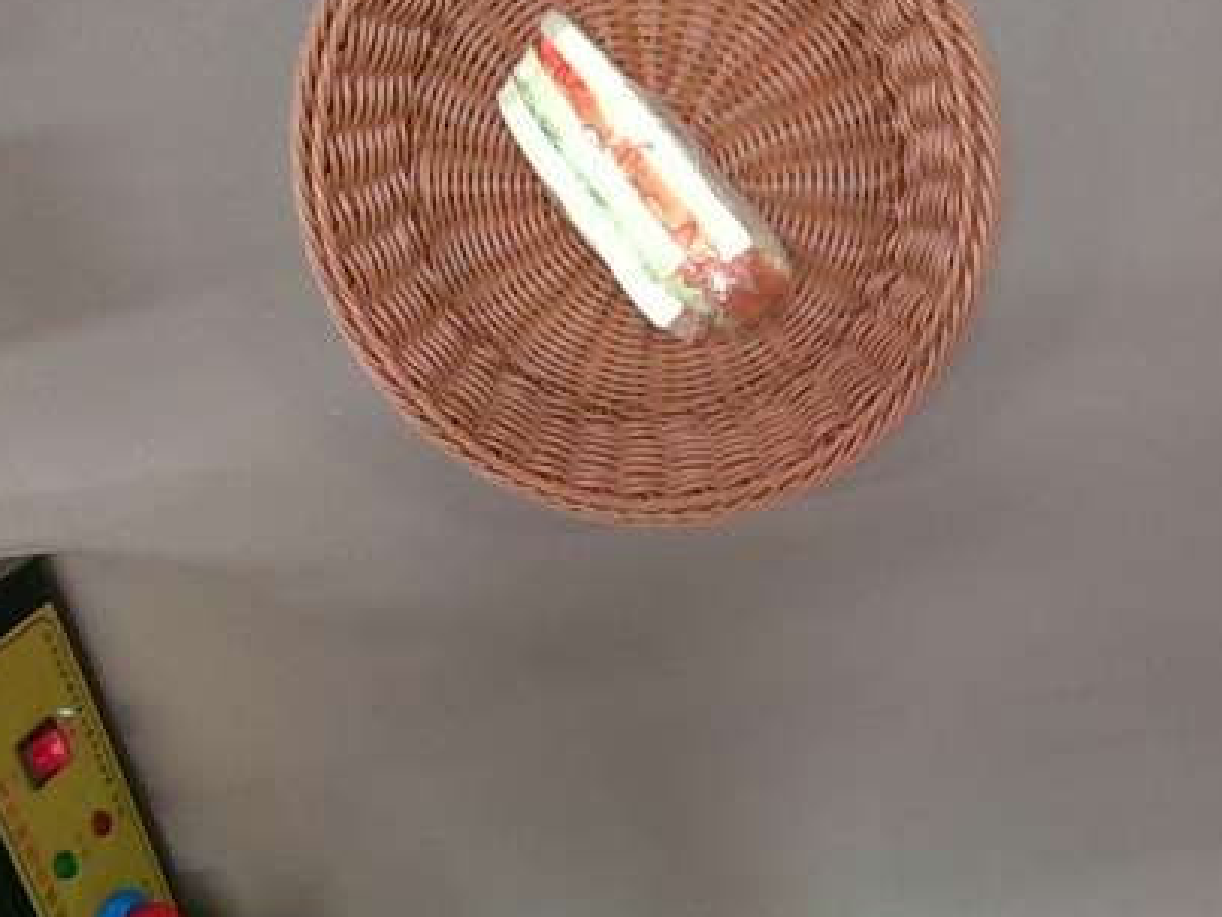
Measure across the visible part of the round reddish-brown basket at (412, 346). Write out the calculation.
Actual span ≈ 29.0 cm
Opposite edges: (294, 178), (996, 178)
Span in pixels = 996 - 294 = 702 px
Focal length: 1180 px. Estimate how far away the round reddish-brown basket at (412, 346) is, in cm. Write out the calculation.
Distance from the camera = focal length * actual span / span in pixels = 1180 * 29.0 / 702 = 48.7 cm
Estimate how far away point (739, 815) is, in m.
0.68
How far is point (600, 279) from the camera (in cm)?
54.0
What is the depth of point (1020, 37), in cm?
51.3
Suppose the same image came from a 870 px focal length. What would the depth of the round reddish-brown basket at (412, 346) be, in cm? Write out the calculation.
Distance from the camera = focal length * actual span / span in pixels = 870 * 29.0 / 702 = 35.9 cm
